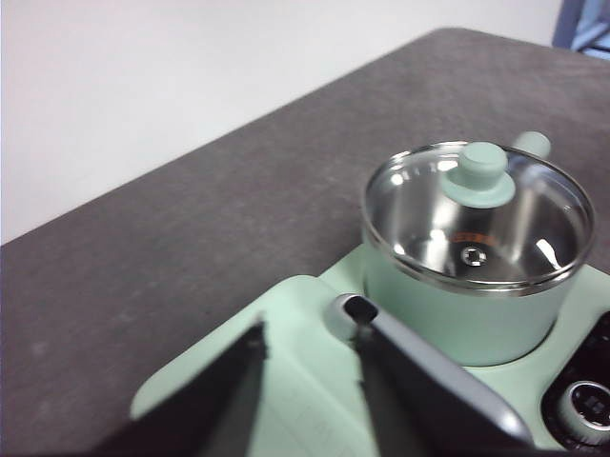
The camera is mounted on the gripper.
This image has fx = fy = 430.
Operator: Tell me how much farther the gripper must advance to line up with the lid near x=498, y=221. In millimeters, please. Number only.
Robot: 189
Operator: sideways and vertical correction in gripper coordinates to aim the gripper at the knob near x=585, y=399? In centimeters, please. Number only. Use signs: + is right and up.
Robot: [+17.0, -12.4]
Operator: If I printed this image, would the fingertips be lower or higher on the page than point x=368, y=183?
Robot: lower
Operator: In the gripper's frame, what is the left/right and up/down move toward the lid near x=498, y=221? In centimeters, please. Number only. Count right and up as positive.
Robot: [+13.3, -3.3]
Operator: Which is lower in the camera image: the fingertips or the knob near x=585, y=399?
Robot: the knob near x=585, y=399
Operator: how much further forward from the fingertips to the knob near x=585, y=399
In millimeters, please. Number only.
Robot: 112
